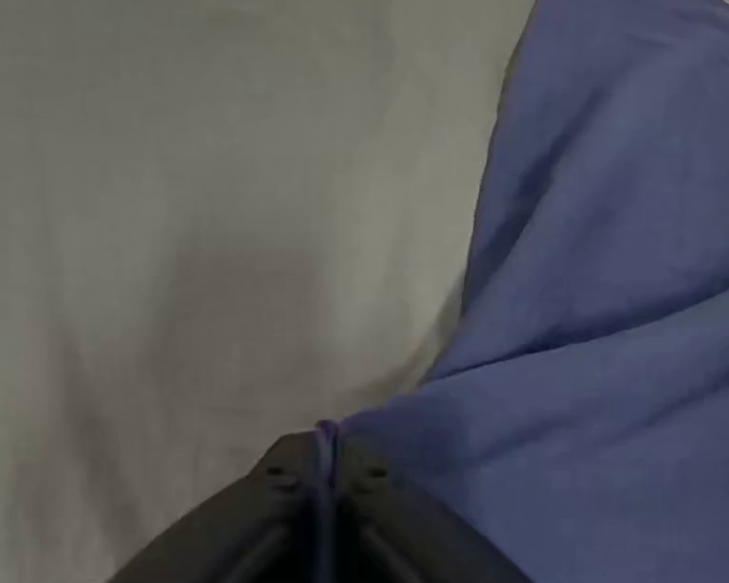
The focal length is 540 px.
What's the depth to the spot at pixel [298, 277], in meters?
It's 0.164 meters away.

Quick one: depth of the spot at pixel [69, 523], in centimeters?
The spot at pixel [69, 523] sits about 12.1 centimeters away.

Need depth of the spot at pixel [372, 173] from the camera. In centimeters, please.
18.7 centimeters.

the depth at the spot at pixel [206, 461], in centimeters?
13.7 centimeters.

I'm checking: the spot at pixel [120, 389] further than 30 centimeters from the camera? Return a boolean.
False

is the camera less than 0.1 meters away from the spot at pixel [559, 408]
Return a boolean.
False

